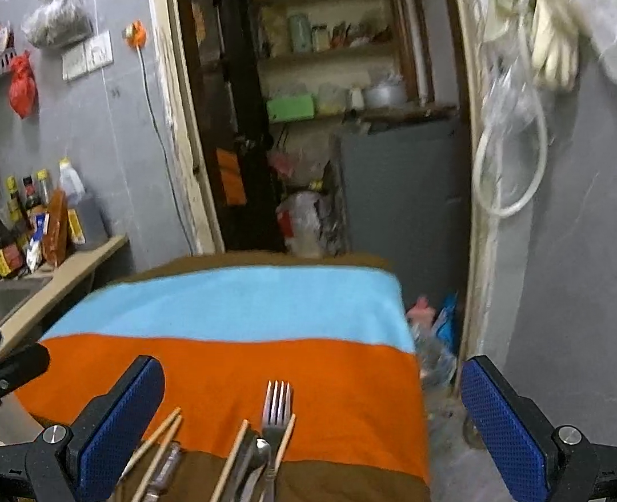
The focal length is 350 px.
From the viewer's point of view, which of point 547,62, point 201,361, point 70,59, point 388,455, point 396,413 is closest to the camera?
point 388,455

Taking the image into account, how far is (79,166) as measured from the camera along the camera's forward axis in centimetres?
80.3

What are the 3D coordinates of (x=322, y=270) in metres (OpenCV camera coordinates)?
(0.020, 0.028, 0.512)

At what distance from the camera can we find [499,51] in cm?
54.5

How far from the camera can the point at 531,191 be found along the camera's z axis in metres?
0.643

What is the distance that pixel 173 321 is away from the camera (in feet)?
1.453

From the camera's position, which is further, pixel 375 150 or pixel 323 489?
pixel 375 150

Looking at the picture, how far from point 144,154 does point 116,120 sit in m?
0.124

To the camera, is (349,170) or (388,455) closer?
(388,455)

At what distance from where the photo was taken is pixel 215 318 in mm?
440

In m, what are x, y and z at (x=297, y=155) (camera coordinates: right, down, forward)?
(-0.062, -0.559, 2.017)

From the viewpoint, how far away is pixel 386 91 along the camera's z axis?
129.3 centimetres

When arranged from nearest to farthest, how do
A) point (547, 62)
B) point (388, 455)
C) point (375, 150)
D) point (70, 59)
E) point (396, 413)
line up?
point (388, 455) → point (396, 413) → point (547, 62) → point (70, 59) → point (375, 150)

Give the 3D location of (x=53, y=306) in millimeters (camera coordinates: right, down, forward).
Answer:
(-530, 111, 584)

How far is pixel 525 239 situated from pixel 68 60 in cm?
128.4

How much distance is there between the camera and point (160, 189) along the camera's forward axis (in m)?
0.824

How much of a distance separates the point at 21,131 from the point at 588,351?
1.551m

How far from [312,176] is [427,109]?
945 millimetres

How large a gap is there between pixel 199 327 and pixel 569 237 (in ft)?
2.301

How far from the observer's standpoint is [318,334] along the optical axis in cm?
39.6

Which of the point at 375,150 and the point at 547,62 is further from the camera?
the point at 375,150

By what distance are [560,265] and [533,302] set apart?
172mm

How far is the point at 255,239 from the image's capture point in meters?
1.723
